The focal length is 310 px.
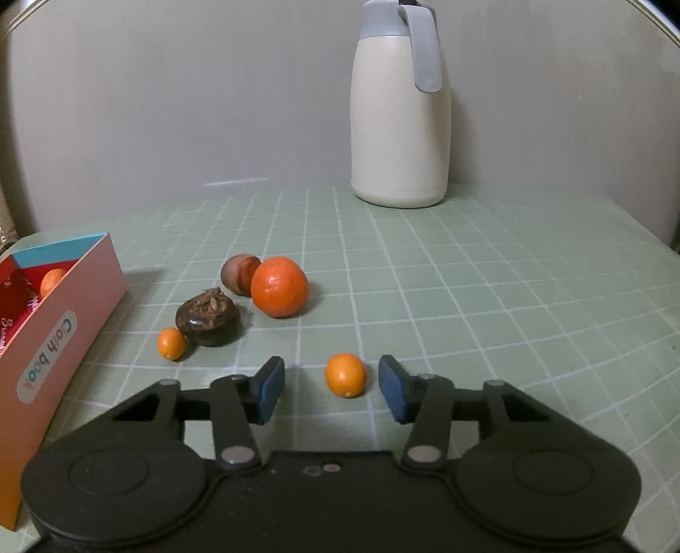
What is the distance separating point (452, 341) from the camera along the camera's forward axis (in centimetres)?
18.3

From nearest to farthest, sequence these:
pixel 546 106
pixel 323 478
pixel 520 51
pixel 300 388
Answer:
pixel 323 478 < pixel 300 388 < pixel 520 51 < pixel 546 106

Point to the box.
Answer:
(60,336)

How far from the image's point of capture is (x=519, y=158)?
442 mm

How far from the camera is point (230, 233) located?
329mm

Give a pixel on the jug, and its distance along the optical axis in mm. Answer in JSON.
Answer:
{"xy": [400, 111], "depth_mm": 297}

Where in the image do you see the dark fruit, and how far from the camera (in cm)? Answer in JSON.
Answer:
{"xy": [208, 317], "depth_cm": 17.9}

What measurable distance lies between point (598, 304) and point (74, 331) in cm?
40.6

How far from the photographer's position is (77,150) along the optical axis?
0.408 meters

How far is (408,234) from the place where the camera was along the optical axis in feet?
1.013

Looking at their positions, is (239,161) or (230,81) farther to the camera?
(239,161)

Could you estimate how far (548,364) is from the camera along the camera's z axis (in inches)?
6.22

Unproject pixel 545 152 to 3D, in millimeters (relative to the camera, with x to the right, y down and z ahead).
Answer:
(382, -244, 431)

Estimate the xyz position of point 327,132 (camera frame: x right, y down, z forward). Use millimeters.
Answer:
(-5, -232, 431)

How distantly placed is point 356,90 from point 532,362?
329mm

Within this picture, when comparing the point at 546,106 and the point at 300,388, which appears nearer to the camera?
the point at 300,388

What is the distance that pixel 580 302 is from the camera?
0.665 ft

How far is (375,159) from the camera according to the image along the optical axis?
34.2 centimetres

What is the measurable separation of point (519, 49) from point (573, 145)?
0.679ft

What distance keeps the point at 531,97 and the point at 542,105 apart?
28 millimetres
